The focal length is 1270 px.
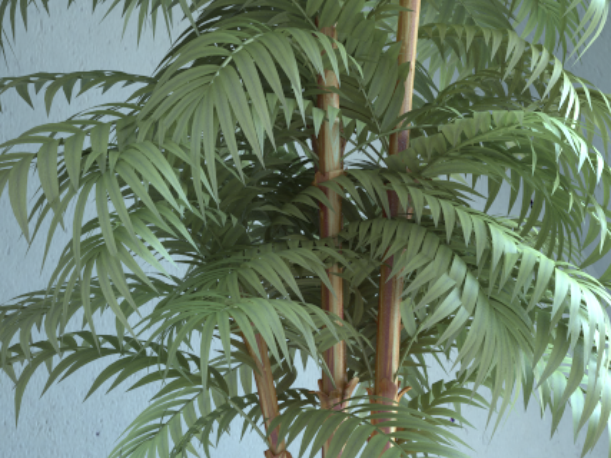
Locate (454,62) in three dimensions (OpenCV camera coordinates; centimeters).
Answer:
(21, -23, 175)

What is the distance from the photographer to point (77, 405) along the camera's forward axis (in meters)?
2.42

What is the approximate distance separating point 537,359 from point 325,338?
0.24 meters

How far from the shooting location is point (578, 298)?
1.19m

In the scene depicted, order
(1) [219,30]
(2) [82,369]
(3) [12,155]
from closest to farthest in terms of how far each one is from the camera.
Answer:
(3) [12,155], (1) [219,30], (2) [82,369]

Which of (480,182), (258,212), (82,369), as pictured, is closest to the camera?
(258,212)

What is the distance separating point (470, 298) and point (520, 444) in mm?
1675

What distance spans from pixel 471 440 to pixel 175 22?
1.10m

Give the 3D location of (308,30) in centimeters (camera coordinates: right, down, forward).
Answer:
(0, -21, 134)

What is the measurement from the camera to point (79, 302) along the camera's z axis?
1316mm

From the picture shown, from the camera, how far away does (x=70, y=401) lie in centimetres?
241

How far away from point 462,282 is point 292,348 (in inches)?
17.0

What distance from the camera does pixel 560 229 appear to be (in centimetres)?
147

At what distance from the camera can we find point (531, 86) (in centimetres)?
273

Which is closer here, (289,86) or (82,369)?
(289,86)

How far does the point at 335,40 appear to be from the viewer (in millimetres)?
1352

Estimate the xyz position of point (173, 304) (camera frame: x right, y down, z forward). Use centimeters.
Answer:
(-13, 7, 123)

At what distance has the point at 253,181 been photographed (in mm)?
1437

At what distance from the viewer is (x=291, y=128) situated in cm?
146

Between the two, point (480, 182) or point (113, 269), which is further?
point (480, 182)

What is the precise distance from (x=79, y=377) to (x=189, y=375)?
41.0 inches

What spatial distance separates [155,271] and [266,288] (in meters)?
1.00

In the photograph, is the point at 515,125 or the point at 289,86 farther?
the point at 289,86
